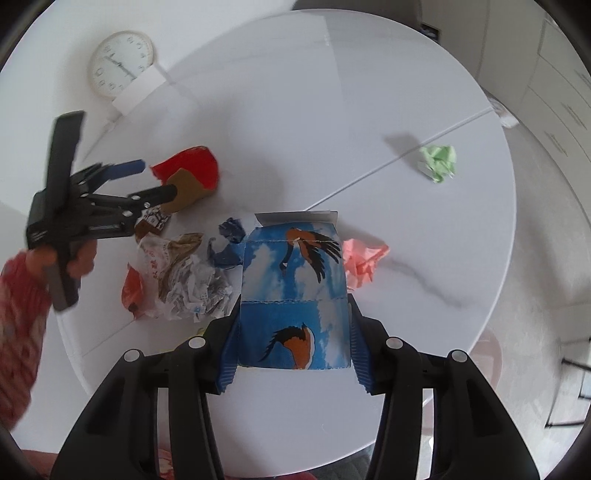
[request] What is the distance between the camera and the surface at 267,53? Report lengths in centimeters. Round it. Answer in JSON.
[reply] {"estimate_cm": 37}
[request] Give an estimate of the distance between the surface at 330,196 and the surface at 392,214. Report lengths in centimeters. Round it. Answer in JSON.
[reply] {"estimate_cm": 7}
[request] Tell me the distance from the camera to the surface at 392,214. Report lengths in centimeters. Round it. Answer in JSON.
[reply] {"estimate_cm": 20}
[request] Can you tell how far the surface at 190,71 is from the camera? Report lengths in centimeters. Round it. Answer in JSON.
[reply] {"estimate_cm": 47}
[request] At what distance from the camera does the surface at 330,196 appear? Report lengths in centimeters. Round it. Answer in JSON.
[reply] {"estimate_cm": 23}
